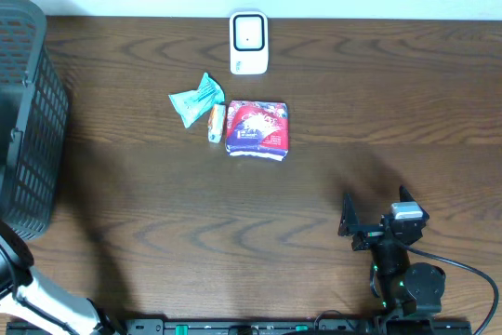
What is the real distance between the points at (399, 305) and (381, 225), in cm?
12.6
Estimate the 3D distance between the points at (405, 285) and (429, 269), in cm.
4.2
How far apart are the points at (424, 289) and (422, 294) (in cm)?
0.7
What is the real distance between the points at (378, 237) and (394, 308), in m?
0.111
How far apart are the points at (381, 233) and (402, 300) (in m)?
0.111
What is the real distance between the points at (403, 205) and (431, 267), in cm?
17.4
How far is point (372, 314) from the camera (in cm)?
71.8
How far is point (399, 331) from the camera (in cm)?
63.5
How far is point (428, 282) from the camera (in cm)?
59.4
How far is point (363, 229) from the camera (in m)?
0.696
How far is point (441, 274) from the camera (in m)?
0.599
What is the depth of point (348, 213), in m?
0.717
